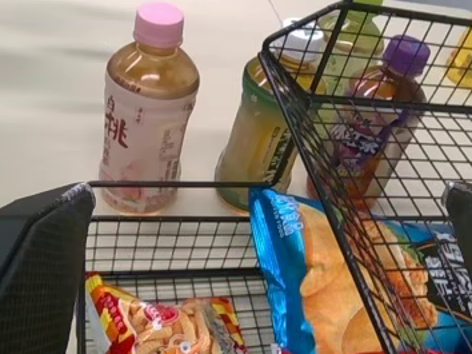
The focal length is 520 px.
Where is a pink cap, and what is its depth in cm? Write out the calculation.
Position in the image: (158, 18)
Endpoints: (136, 22), (182, 27)
Apparent size = √((182 - 136)² + (27 - 22)²) = 46 px
True size ≈ 2.8 cm
Depth = focal length × true size / apparent size = 520 × 2.8 / 46 = 31.7 cm
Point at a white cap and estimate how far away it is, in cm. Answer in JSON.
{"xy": [306, 42], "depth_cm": 32.5}
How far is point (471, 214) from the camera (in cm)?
9.3
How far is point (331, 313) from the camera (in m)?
0.254
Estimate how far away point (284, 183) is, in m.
0.378
